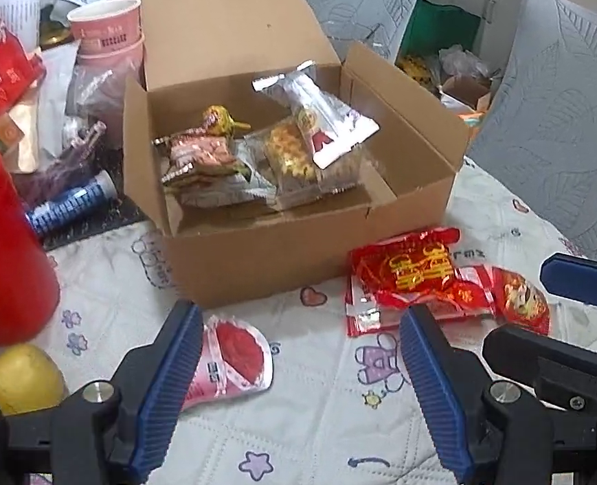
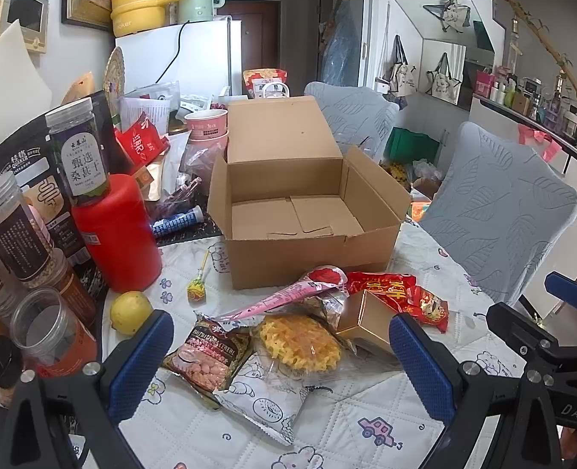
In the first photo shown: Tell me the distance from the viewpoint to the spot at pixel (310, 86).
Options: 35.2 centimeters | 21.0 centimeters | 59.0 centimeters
35.2 centimeters

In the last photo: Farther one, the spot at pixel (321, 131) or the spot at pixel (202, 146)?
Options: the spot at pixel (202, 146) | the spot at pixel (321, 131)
the spot at pixel (321, 131)

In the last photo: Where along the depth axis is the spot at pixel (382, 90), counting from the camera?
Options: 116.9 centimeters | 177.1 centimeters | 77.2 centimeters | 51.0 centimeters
177.1 centimeters

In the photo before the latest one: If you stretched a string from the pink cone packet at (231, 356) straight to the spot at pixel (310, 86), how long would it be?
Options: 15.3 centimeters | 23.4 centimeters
23.4 centimeters

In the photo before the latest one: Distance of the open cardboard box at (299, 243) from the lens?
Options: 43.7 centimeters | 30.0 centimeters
30.0 centimeters

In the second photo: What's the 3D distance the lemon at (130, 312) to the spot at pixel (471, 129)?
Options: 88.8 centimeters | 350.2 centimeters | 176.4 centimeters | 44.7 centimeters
88.8 centimeters

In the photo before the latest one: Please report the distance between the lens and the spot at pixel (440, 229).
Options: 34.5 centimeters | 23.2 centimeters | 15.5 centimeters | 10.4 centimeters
34.5 centimeters

